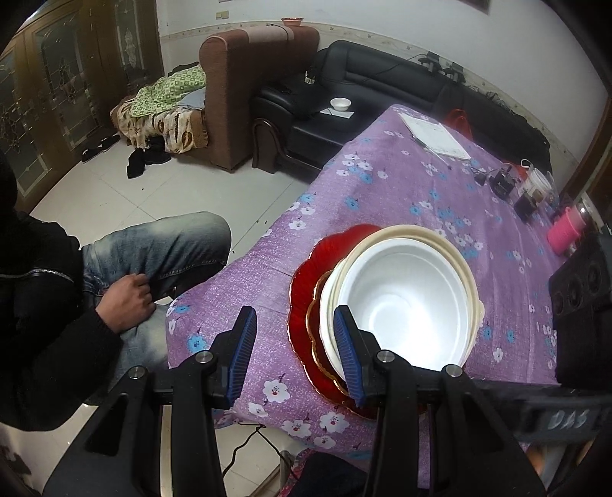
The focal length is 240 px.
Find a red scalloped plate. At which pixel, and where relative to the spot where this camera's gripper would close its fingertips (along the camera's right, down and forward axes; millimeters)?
(306, 275), offset (11, -12, 81)

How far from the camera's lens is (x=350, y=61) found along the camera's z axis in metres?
1.145

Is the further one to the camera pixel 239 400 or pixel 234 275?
pixel 234 275

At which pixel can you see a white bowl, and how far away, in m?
[406,302], 0.184 m

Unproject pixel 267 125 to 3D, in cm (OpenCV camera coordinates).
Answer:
(-15.6, -71.5, 121.3)

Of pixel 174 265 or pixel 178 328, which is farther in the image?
pixel 174 265

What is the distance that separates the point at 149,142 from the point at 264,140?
1.041 metres

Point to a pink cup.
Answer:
(566,229)

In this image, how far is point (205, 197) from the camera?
4.407 ft

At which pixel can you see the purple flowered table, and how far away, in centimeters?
(402, 191), 35.9 centimeters

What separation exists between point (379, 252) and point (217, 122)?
131.2 cm

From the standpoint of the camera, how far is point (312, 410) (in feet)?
0.584

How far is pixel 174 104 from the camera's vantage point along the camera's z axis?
126.3 cm

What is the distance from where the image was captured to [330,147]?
1.114 metres

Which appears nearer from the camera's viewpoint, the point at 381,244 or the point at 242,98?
the point at 381,244

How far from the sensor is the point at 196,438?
4.2 cm

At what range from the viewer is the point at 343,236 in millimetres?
235

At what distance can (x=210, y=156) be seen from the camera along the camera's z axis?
138.9 cm

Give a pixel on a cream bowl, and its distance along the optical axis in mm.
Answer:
(465, 268), 169 mm

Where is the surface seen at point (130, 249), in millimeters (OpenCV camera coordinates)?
(-333, -3, 396)

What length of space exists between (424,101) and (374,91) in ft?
1.074

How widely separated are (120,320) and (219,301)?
22.4 centimetres
